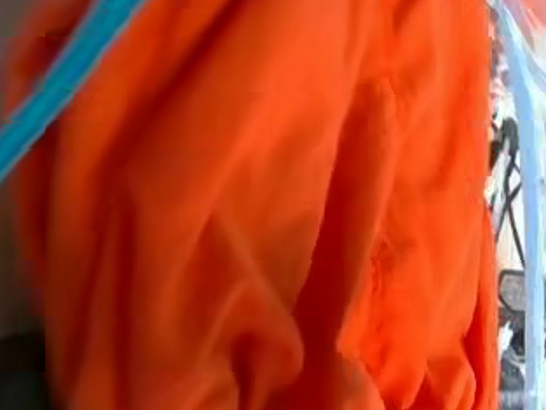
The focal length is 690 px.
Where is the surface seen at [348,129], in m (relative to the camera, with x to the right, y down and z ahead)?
(0.011, -0.010, 0.101)

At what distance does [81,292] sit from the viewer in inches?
3.02

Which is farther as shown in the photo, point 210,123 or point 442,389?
point 442,389

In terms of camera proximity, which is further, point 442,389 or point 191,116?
point 442,389

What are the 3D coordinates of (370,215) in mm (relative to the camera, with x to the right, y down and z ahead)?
(14, 2, 100)

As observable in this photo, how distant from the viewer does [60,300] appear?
7.6 cm

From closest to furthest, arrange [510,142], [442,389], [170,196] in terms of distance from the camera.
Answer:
1. [170,196]
2. [442,389]
3. [510,142]

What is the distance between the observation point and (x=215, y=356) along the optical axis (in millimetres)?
81

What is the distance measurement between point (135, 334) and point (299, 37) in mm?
41

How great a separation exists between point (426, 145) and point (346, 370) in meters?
0.044

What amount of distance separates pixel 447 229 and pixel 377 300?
0.021 m

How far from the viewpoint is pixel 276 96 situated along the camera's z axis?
85 millimetres

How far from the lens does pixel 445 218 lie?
0.120m

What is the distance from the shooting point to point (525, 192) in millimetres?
189

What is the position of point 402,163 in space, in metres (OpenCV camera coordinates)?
(0.021, -0.007, 0.113)

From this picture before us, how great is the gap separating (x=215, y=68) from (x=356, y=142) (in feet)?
0.094

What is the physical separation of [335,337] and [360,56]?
3.9cm

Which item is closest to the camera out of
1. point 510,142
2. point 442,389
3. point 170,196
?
point 170,196

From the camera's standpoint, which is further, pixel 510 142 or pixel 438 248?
pixel 510 142

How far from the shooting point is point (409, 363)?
112 mm

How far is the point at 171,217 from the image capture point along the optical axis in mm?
77

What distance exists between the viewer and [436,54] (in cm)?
11.6
